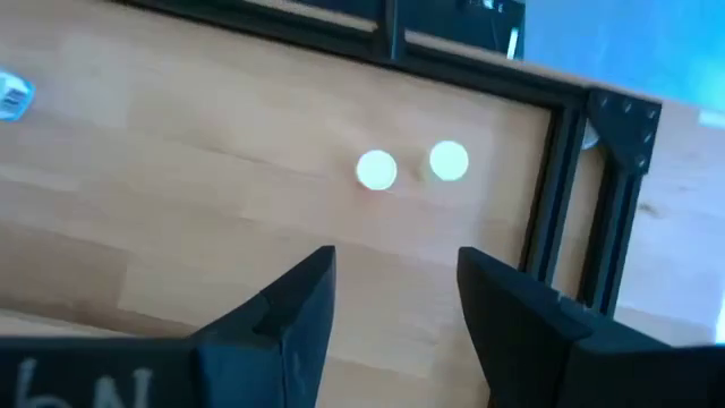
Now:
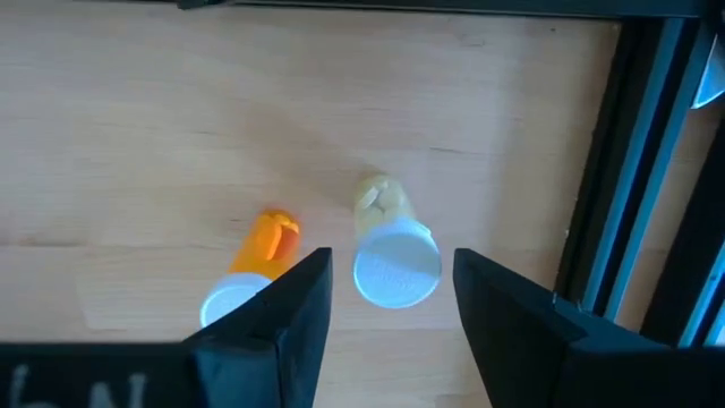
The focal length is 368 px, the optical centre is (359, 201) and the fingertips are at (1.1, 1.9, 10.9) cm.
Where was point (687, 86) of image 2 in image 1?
[576, 144]
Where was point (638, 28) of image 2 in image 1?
[556, 113]
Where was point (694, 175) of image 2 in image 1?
[595, 194]
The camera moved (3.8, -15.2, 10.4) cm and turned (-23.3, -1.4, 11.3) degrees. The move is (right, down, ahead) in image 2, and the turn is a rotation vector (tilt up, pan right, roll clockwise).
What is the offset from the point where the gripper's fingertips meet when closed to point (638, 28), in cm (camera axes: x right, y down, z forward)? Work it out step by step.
Same point in image 1: (556, 113)
Lens distortion: small
Corrected for the turn = (556, 113) rotated by (23.3, 1.4, -11.3) degrees = (574, -129)
Shift in y = -129 - 28 = -157 px
Pixels from centre = -129 - 201 = -330 px
Depth = (focal length * move down - pixels from centre * move ahead) / shift = (368 * (-15.2) - (-330) * 10.4) / (-157) = (-5593.6 - (-3432)) / (-157) = -2161.6 / (-157) = 13.8 cm
Right of the camera ≈ 10.6 cm
Down from the camera ≈ -6.6 cm
Offset = (right, down, depth) - fingertips = (10.6, -6.6, 13.8) - (1.1, 1.9, 10.9) = (9.5, -8.5, 2.9) cm
Between the fingers? no
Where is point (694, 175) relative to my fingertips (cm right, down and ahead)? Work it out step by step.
Same point in image 1: (595, 194)
Lens distortion: small
Corrected for the turn = (595, 194) rotated by (23.3, 1.4, -11.3) degrees = (617, -24)
Shift in y = -24 - 175 = -199 px
Pixels from centre = -24 - 201 = -225 px
Depth = (focal length * move down - pixels from centre * move ahead) / shift = (368 * (-15.2) - (-225) * 10.4) / (-199) = (-5593.6 - (-2340)) / (-199) = -3253.6 / (-199) = 16.3 cm
Right of the camera ≈ 15.1 cm
Down from the camera ≈ -1.2 cm
Offset = (right, down, depth) - fingertips = (15.1, -1.2, 16.3) - (1.1, 1.9, 10.9) = (14.0, -3.1, 5.4) cm
Between the fingers? no
